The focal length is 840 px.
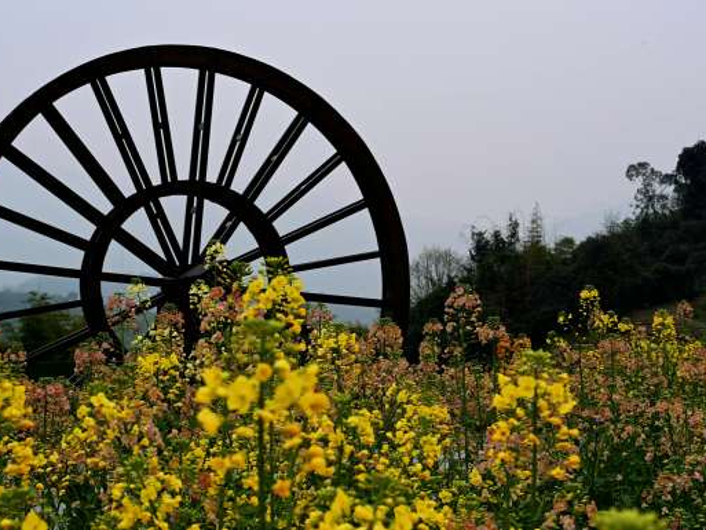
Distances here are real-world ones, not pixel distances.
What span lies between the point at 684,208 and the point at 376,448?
33.3 meters

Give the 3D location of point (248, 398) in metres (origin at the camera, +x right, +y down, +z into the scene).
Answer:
(-0.26, 0.33, 2.06)

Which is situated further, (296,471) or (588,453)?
(588,453)

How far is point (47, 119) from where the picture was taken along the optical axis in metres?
8.48

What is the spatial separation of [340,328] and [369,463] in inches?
82.9

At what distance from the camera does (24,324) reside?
25639mm

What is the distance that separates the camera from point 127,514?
2617 millimetres

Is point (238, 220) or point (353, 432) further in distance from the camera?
point (238, 220)

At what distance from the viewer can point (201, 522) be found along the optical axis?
3559mm

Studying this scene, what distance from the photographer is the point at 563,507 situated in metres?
3.27

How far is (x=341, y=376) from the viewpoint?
5425 millimetres

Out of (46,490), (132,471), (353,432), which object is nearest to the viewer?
(132,471)

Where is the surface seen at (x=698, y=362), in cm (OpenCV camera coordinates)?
(298, 84, 711)

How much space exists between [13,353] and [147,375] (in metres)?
1.84

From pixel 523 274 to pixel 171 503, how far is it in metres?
23.1

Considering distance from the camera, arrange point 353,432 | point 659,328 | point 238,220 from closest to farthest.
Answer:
point 353,432, point 659,328, point 238,220

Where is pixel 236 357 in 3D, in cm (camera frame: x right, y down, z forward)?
(-34, 27, 246)

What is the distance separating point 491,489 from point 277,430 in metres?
2.00

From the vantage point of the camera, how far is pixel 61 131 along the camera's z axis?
8590 millimetres

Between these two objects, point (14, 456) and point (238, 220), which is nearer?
point (14, 456)

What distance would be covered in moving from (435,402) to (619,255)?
22539 mm

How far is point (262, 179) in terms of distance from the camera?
365 inches

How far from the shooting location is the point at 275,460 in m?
2.78
